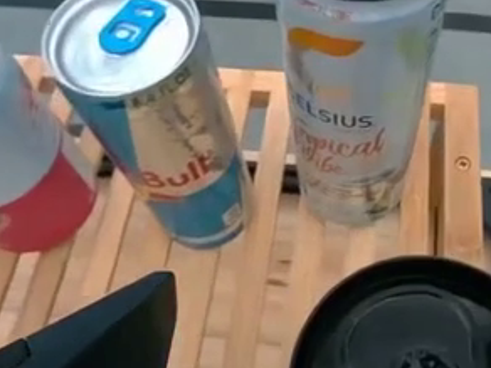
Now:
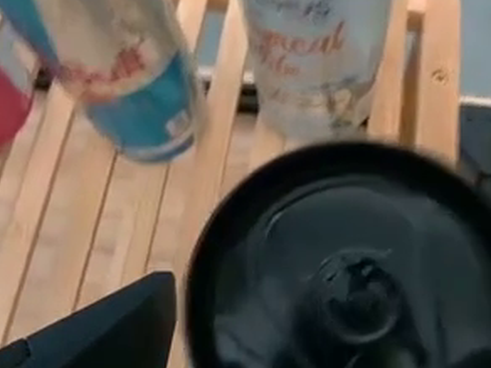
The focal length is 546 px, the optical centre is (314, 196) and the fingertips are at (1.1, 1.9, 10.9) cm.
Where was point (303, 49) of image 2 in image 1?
[347, 152]
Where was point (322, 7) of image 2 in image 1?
[364, 122]
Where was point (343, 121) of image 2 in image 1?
[379, 207]
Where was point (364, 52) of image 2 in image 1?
[399, 151]
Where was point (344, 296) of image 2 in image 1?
out of view
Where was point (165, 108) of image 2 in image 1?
[222, 203]
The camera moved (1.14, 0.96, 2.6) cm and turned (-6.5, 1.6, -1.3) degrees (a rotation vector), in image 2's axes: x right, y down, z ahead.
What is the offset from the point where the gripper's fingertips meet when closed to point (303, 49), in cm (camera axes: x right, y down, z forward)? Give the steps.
Match in image 1: (347, 152)
Lens distortion: small
Without the rotation = (347, 152) rotated by (6.5, -1.6, 1.3) degrees = (334, 90)
Shift in y = 90 - 49 = 41 px
Pixels from centre = 90 - 196 = -106 px
Depth = (focal length * move down - pixels from centre * move ahead) / shift = (546 * 0.96 - (-106) * 2.6) / 41 = (524.16 - (-275.6)) / 41 = 799.76 / 41 = 19.5 cm
Right of the camera = (x - centre x) * depth / focal length = (303 - 314) * 19.5 / 546 = -0.4 cm
Down from the camera = (y - centre y) * depth / focal length = (49 - 196) * 19.5 / 546 = -5.2 cm
From the fingertips = (right, down, depth) - fingertips = (-0.4, -5.2, 19.5) - (1.1, 1.9, 10.9) = (-1.5, -7.1, 8.6) cm
Between the fingers? no
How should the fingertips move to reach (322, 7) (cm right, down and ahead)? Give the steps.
Match in image 1: (364, 122)
Lens distortion: small
Without the rotation = (364, 122) rotated by (6.5, -1.6, 1.3) degrees = (352, 59)
Shift in y = 59 - 7 = 52 px
Pixels from centre = 59 - 196 = -137 px
Depth = (focal length * move down - pixels from centre * move ahead) / shift = (546 * 0.96 - (-137) * 2.6) / 52 = (524.16 - (-356.2)) / 52 = 880.36 / 52 = 16.9 cm
Right of the camera = (x - centre x) * depth / focal length = (322 - 314) * 16.9 / 546 = 0.2 cm
Down from the camera = (y - centre y) * depth / focal length = (7 - 196) * 16.9 / 546 = -5.8 cm
From the fingertips = (right, down, depth) - fingertips = (0.2, -5.8, 16.9) - (1.1, 1.9, 10.9) = (-0.9, -7.7, 6.0) cm
Between the fingers? no
